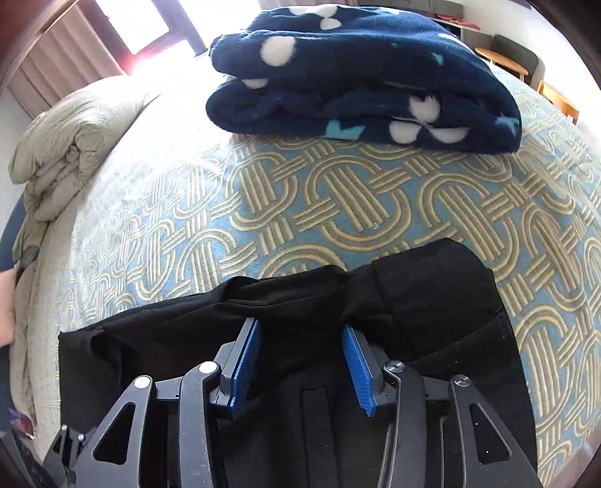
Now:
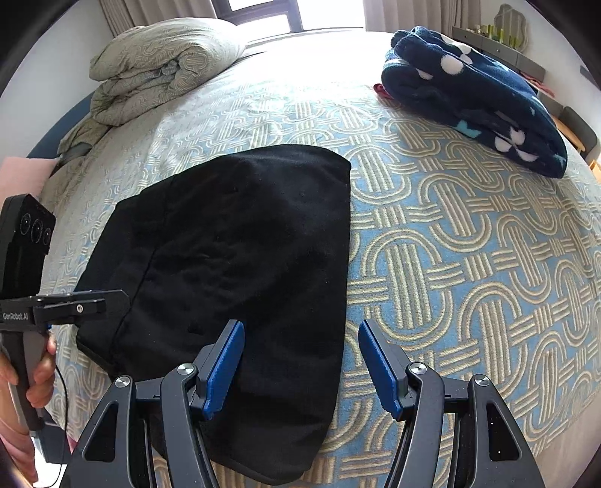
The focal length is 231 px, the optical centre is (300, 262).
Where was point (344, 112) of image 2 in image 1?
[191, 176]
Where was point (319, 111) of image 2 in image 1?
[170, 185]
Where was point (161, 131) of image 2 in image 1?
[75, 235]
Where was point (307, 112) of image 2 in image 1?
[160, 191]
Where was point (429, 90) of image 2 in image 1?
[273, 99]
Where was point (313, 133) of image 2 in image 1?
[159, 229]
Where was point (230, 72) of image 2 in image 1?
[127, 135]
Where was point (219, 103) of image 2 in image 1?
[109, 190]
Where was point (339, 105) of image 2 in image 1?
[190, 165]
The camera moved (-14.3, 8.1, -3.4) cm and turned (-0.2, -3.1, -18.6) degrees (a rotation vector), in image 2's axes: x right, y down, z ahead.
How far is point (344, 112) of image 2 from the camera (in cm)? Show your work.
In image 1: (191, 176)
Lens distortion: too large to triangulate
Depth by eye ~ 28.2 cm
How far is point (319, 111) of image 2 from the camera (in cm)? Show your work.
In image 1: (170, 185)
Lens distortion: too large to triangulate
Depth by eye ~ 29.5 cm
